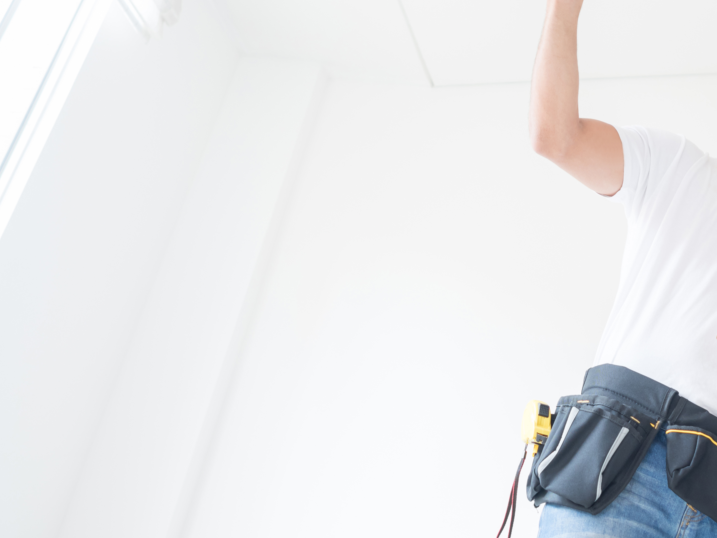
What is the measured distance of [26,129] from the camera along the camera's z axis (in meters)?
2.65

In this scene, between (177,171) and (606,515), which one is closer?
(606,515)

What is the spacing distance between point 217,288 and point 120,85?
654 mm

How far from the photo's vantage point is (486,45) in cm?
307

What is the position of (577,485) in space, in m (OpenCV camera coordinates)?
(0.27, 0.27, 1.19)

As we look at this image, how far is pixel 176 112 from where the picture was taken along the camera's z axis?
3159 millimetres

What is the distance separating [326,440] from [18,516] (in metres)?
0.80

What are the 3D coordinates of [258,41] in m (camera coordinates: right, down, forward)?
(-0.33, -0.78, 3.41)

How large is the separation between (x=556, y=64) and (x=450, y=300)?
1.58 metres

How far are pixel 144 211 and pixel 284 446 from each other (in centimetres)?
82

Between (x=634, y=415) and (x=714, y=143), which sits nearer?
(x=634, y=415)

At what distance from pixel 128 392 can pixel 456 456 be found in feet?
3.30

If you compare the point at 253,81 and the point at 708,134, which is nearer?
the point at 708,134

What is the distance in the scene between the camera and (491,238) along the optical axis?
293 centimetres

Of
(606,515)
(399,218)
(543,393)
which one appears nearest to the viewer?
(606,515)

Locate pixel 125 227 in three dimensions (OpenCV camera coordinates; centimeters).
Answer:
(-66, -12, 298)

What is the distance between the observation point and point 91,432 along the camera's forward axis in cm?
295

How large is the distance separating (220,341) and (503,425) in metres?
0.90

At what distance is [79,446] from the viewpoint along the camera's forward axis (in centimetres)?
291

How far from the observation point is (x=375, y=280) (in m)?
3.02

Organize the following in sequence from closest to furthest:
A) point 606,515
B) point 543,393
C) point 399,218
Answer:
point 606,515, point 543,393, point 399,218

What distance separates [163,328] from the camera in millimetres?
3069

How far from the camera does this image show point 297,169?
3.27m
